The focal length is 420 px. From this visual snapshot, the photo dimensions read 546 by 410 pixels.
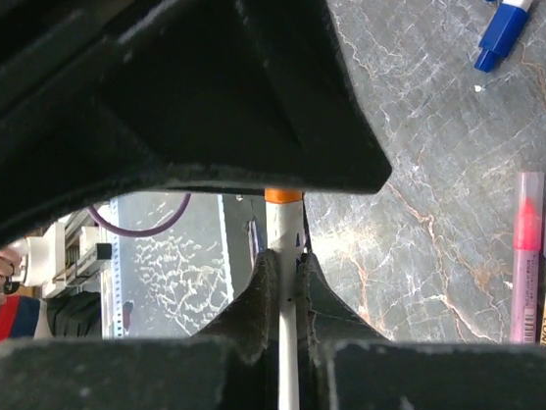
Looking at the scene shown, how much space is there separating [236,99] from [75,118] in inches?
1.46

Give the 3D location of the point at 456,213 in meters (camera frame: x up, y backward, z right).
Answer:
(-0.005, -0.241, 0.107)

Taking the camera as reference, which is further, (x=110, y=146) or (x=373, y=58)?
(x=373, y=58)

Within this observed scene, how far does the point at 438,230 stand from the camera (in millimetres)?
249

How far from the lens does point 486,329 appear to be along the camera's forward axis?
0.222 m

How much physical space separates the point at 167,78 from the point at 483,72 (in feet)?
0.672

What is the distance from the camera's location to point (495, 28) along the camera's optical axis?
217 mm

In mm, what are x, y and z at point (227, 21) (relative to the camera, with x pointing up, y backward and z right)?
(41, -96, -10)

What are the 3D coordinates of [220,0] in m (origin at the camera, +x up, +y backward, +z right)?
(0.045, -0.094, -0.011)

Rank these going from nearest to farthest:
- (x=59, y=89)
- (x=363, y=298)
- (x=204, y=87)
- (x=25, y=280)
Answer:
(x=59, y=89)
(x=204, y=87)
(x=363, y=298)
(x=25, y=280)

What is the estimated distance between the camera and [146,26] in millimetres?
83

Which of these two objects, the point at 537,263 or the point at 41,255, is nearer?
the point at 537,263

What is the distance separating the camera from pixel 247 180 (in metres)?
0.106

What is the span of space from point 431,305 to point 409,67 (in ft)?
0.503

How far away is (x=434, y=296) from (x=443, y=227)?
0.042 meters

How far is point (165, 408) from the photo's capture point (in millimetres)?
31

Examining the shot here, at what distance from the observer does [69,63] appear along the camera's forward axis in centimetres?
7.6

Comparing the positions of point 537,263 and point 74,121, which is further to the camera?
point 537,263

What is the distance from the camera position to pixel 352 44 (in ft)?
1.042

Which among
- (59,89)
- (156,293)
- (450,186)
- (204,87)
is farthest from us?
(156,293)

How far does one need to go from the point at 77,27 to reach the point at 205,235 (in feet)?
1.348

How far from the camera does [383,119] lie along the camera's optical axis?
28.9 centimetres

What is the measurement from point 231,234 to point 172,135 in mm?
344
